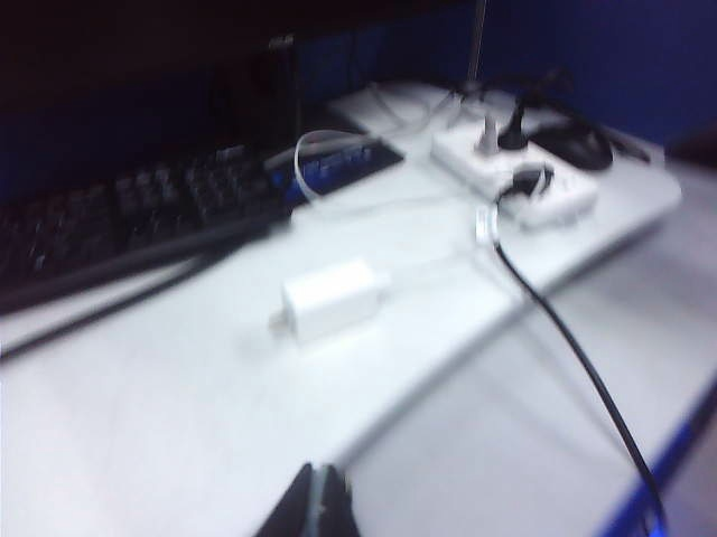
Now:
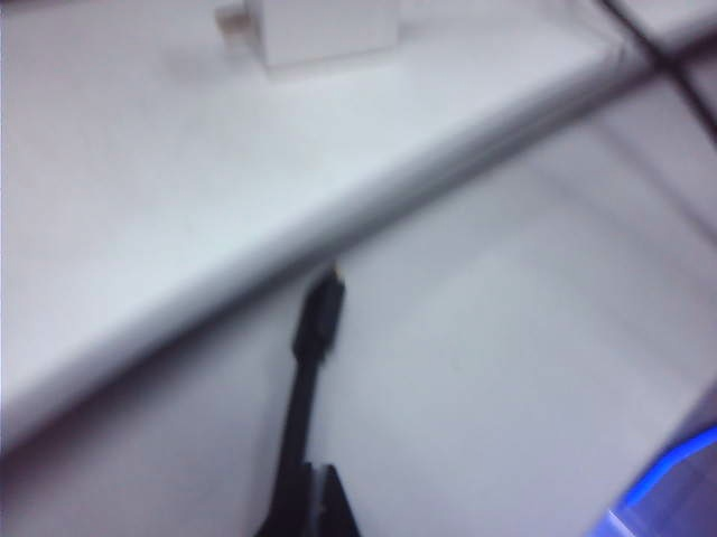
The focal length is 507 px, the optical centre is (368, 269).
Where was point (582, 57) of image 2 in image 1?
[494, 306]
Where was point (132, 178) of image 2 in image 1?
[235, 437]
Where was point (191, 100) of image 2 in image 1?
[260, 372]
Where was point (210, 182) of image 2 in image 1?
[277, 435]
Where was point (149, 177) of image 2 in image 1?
[244, 435]
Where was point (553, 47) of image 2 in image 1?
[477, 299]
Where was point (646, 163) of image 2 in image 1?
[552, 361]
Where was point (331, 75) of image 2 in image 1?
[339, 341]
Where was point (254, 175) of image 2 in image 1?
[301, 426]
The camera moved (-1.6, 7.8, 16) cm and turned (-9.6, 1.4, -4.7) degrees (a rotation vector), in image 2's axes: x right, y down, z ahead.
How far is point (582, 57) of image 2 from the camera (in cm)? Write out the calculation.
Match in image 1: (494, 306)
Lens distortion: small
With the camera's turn undone = (494, 306) rotated by (9.6, -1.4, 4.7) degrees = (481, 231)
Disparity in y = 231 − 57 = 174 px
Pixels from centre = 231 − 269 = -38 px
Depth = (focal length × move down − pixels from centre × move ahead) / disparity = (507 × 7.8 − (-38) × 16) / 174 = (3954.6 − (-608)) / 174 = 4562.6 / 174 = 26.2 cm
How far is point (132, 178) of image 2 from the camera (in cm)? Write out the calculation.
Match in image 1: (235, 437)
Lens distortion: small
With the camera's turn undone = (235, 437) rotated by (9.6, -1.4, 4.7) degrees = (217, 336)
Disparity in y = 336 − 178 = 158 px
Pixels from centre = 336 − 269 = 67 px
Depth = (focal length × move down − pixels from centre × move ahead) / disparity = (507 × 7.8 − 67 × 16) / 158 = (3954.6 − 1072) / 158 = 2882.6 / 158 = 18.2 cm
